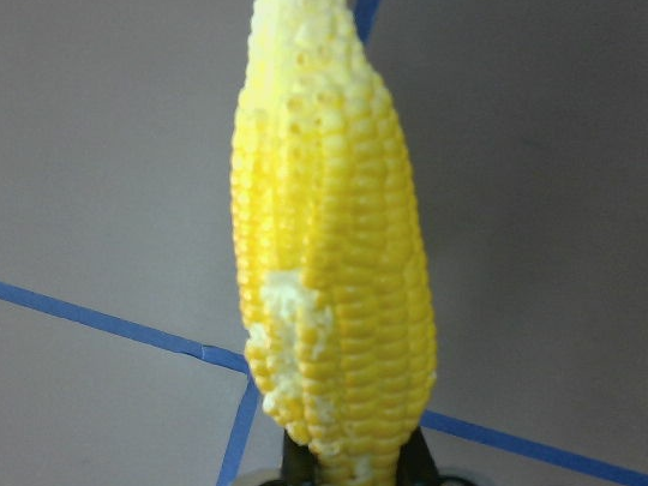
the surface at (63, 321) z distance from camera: 0.31 metres
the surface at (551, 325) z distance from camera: 0.29 metres
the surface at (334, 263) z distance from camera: 0.12 metres
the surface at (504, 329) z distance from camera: 0.29 metres
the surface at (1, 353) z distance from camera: 0.32 metres
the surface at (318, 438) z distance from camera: 0.13 metres
